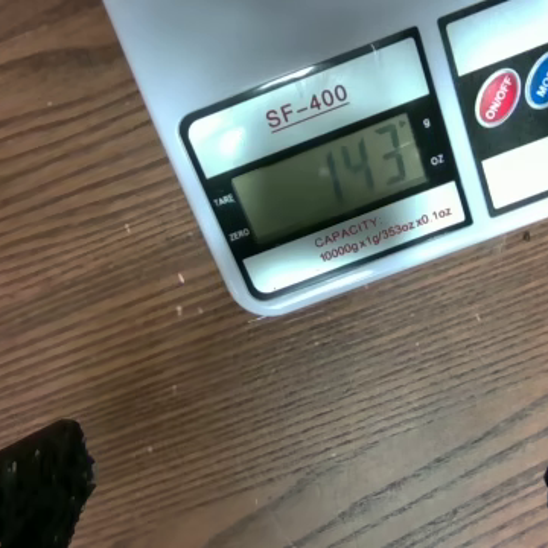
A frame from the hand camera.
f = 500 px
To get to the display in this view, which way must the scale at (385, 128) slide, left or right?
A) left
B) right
A)
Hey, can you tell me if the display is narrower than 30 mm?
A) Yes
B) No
A)
